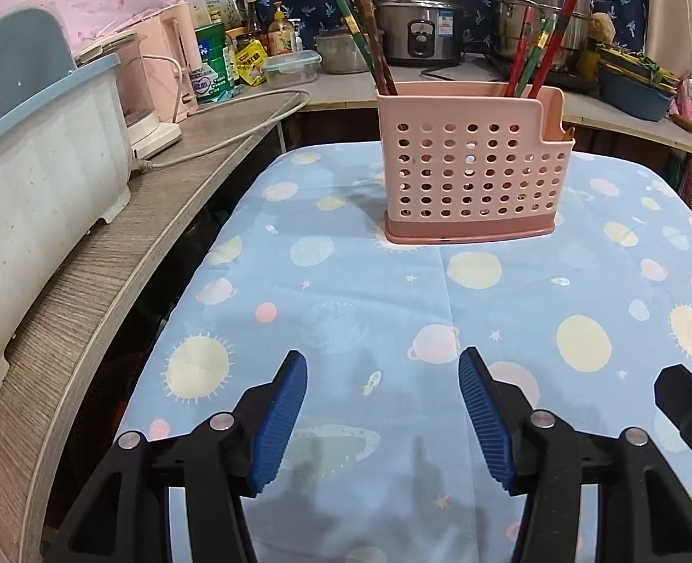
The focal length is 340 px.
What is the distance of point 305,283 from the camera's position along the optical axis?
30.7 centimetres

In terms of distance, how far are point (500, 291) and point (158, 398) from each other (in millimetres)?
306

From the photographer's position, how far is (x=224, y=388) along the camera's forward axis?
242 mm

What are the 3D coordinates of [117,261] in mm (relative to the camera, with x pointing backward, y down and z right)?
(-268, -16, -219)

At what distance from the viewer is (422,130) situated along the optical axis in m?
0.246

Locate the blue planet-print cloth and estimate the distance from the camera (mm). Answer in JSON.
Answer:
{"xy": [435, 305], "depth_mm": 270}

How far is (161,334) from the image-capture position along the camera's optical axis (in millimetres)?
289

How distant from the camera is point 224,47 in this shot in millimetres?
628

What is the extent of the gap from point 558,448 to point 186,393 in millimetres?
260

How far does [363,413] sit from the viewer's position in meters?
0.216

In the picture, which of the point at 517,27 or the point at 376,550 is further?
the point at 517,27

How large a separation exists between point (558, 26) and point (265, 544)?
0.411 m

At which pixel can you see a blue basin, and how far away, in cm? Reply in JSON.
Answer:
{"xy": [635, 89], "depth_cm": 46.3}

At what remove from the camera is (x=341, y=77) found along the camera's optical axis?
737mm

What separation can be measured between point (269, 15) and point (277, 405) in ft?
4.344

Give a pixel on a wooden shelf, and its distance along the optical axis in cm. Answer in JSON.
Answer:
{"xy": [123, 261], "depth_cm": 26.6}

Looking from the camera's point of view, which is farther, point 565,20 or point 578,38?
point 578,38

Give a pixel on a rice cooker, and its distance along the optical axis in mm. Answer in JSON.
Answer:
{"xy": [421, 22], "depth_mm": 656}

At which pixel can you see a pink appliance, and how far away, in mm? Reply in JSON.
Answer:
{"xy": [155, 92], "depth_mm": 497}

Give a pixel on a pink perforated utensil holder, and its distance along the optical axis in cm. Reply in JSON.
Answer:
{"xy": [470, 169], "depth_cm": 26.4}

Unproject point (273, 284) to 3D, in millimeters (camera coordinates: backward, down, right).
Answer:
(-312, 3, -68)

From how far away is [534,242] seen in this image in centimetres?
30.3
